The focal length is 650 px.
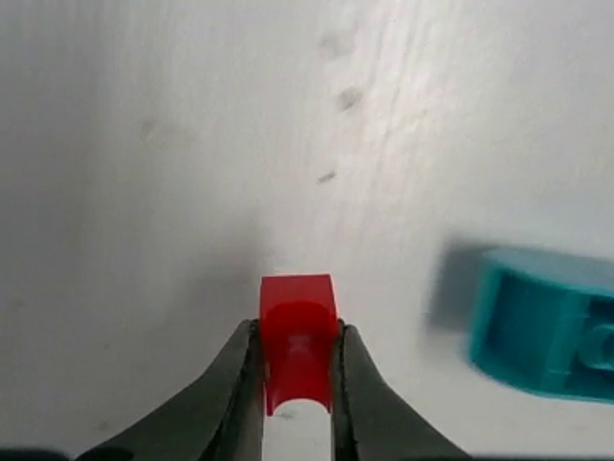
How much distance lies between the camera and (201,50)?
17.6cm

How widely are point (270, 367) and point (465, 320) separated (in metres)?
0.087

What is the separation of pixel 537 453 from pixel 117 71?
7.21 inches

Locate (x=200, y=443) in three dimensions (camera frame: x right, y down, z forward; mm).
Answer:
(-13, 26, 79)

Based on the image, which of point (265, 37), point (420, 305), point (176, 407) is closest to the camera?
point (176, 407)

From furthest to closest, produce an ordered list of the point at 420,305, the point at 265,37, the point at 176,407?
1. the point at 420,305
2. the point at 265,37
3. the point at 176,407

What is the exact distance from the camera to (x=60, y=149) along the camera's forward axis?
7.00 inches

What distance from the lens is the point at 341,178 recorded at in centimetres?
18.9

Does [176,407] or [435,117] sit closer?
[176,407]

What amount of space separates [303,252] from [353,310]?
2.4cm

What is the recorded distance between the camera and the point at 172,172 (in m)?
0.183

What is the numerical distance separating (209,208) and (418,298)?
0.070 m

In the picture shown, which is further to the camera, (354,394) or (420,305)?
(420,305)

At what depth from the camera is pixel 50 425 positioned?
0.641 feet

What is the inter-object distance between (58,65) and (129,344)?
0.265 feet

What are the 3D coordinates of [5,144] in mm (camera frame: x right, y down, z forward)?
(-81, -23, 176)

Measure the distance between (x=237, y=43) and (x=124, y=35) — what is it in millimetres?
30

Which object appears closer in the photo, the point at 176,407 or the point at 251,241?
the point at 176,407

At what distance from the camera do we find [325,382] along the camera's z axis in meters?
0.138

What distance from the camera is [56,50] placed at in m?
0.172

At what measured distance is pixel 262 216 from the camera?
0.618 feet

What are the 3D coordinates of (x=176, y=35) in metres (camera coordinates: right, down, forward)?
(-0.034, -0.052, 0.175)

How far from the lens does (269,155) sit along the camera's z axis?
0.606ft
